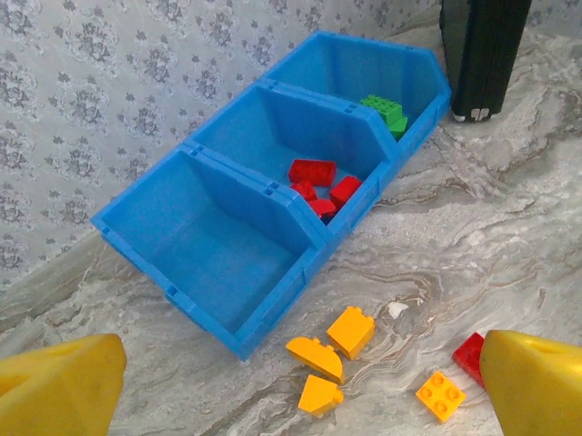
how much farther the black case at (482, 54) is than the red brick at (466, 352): 11.0 centimeters
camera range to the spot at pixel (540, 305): 36.7 centimeters
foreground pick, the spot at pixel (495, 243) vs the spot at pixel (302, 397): The spot at pixel (302, 397)
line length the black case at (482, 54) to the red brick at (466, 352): 36.0 centimeters
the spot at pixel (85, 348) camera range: 8.0 centimeters
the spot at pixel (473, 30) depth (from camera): 42.7 centimeters
